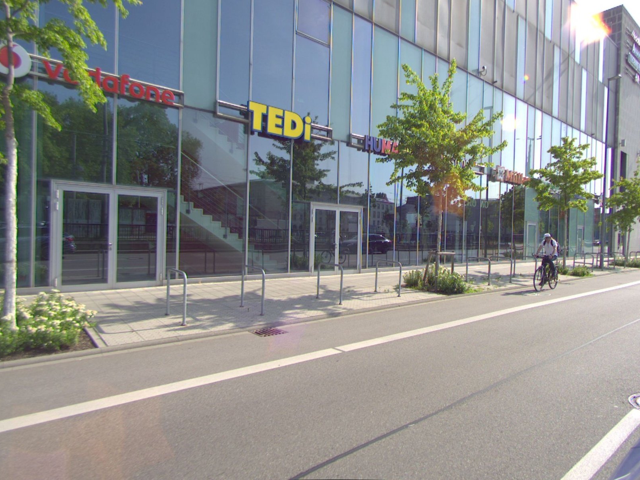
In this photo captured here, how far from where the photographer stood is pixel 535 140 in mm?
23083

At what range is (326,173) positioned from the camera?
58.9 ft

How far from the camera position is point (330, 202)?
13.7 meters

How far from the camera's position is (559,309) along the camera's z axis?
850 cm

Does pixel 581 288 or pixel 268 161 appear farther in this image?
pixel 268 161

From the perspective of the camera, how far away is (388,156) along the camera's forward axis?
11506mm

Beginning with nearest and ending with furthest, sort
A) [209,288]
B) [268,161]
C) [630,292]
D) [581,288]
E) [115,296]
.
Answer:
[115,296] < [209,288] < [630,292] < [581,288] < [268,161]

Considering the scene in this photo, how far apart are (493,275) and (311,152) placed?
8887 millimetres

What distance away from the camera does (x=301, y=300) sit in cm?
905

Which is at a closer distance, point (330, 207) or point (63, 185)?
point (63, 185)

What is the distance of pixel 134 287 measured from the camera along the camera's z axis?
32.8 ft

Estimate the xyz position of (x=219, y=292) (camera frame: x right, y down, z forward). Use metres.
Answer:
(-2.38, 1.20, 9.65)

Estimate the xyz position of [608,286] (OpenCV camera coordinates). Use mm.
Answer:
(9626, 1500, 12835)

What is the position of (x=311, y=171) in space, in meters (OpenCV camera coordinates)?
(-0.35, -3.00, 18.16)

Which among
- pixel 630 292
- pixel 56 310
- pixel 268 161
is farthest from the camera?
pixel 268 161

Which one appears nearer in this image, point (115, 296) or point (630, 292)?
point (115, 296)

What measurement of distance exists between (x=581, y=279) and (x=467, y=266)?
455 centimetres

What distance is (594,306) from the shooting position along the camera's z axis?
8.79 m

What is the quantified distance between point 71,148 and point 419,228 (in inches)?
491

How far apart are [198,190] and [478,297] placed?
9440 mm

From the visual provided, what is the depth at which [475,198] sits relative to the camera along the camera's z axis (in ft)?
74.1

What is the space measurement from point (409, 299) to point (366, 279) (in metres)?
3.12

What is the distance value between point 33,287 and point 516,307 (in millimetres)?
10484
